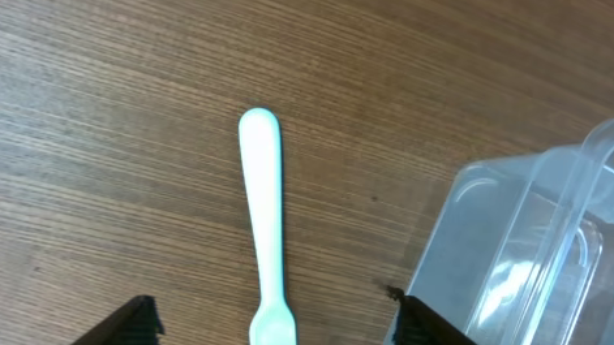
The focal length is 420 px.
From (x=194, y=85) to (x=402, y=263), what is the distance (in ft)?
0.511

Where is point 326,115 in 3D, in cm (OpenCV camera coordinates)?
(1.1, -3.3, 24.2)

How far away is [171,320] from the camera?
221mm

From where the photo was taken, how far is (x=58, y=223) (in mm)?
208

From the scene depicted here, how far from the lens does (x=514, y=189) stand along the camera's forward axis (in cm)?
26.3

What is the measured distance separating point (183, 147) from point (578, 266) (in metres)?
0.253

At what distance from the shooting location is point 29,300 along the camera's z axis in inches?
8.06

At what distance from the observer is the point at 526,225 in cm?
26.6

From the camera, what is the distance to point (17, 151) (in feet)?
0.669

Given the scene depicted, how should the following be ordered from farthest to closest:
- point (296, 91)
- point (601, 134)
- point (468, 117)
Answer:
1. point (468, 117)
2. point (296, 91)
3. point (601, 134)

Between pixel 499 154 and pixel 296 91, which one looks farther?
pixel 499 154

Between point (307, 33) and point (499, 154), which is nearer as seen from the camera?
point (307, 33)

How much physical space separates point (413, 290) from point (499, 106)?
12.5 centimetres

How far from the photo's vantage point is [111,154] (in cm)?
21.5

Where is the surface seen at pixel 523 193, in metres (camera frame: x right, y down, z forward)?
(0.130, 0.012, 0.263)

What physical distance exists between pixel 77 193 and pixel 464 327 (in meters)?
0.233

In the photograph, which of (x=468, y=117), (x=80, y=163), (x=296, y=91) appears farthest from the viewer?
(x=468, y=117)

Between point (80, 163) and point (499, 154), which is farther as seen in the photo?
point (499, 154)

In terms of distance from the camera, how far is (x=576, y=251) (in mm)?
276

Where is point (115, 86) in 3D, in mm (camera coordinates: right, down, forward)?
(-101, -45, 215)

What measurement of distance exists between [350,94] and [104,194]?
5.71 inches

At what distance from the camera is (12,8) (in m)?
0.204

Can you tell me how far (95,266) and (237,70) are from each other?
0.420 feet
